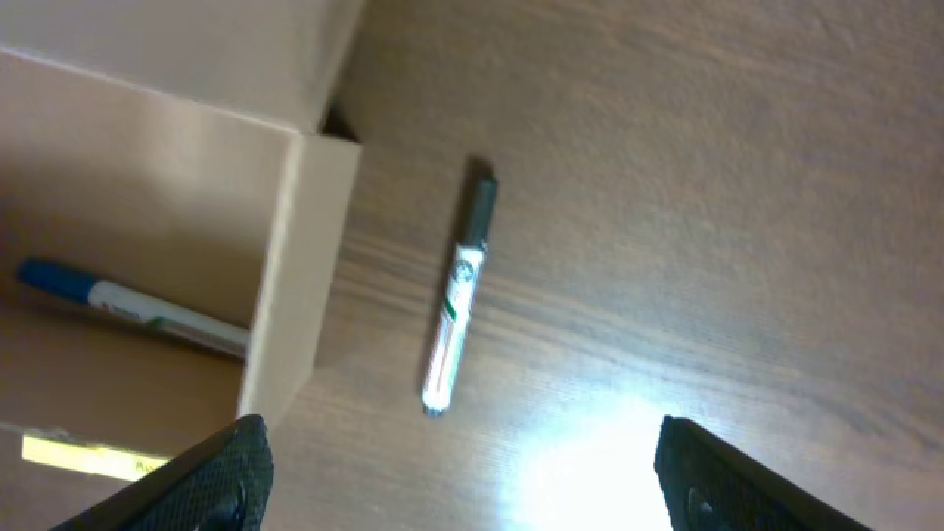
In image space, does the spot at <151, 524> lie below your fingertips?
Yes
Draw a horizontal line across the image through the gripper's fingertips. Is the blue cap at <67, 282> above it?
Yes
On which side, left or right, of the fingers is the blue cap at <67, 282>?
Left
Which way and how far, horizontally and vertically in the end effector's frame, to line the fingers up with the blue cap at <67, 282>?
Left: 214 mm and down: 43 mm
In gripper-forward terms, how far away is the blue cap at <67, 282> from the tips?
Roughly 152 mm
